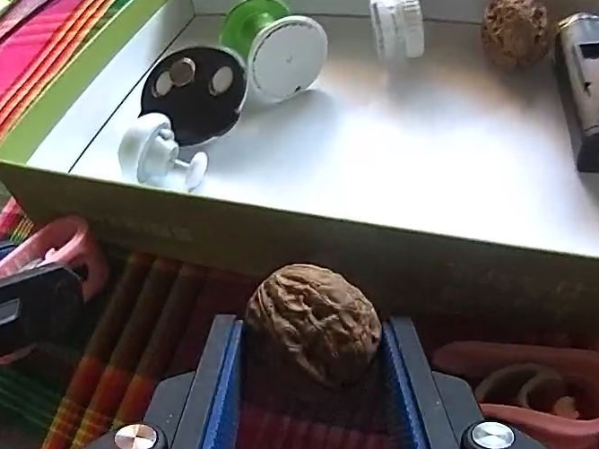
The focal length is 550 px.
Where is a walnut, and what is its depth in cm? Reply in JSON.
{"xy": [308, 318], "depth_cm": 10.9}
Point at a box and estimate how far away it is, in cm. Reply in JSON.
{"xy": [432, 180], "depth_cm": 17.6}
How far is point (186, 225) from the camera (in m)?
0.149
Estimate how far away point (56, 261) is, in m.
0.135
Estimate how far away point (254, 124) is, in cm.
20.9
